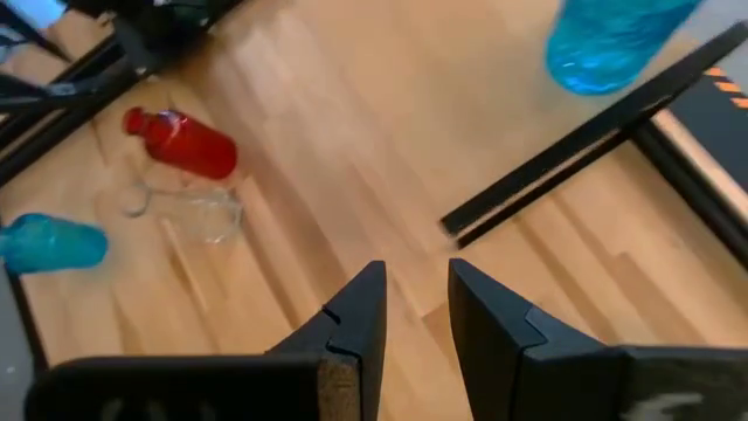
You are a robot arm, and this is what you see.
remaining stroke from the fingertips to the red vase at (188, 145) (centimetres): 30.3
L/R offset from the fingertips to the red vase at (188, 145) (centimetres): left 21.5
